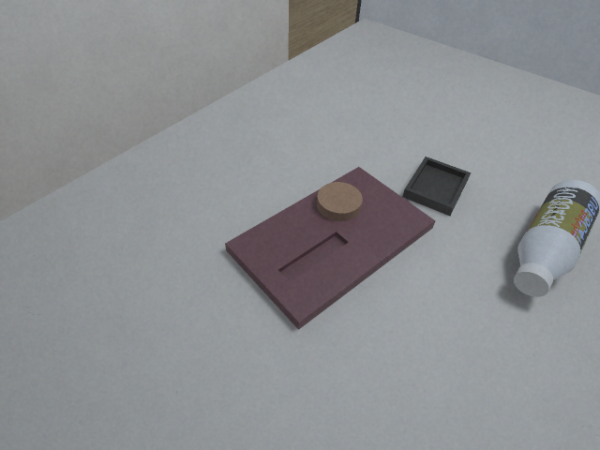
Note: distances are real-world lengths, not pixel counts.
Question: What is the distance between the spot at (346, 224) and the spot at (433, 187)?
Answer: Roughly 134 mm

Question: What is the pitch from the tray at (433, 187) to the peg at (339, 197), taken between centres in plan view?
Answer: Roughly 131 mm

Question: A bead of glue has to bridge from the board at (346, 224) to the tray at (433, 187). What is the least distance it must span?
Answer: Roughly 12 mm

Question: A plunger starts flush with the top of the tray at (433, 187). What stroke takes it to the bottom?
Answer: Roughly 8 mm

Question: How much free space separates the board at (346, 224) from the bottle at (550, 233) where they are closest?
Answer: Roughly 84 mm

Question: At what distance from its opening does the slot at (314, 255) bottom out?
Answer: Roughly 6 mm

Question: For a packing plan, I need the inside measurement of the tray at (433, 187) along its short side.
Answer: Roughly 49 mm

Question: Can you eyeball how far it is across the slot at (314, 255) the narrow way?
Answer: Roughly 19 mm

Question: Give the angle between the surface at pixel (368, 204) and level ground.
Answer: Roughly 0 deg

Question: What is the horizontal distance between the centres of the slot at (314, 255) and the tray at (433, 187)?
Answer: Roughly 192 mm

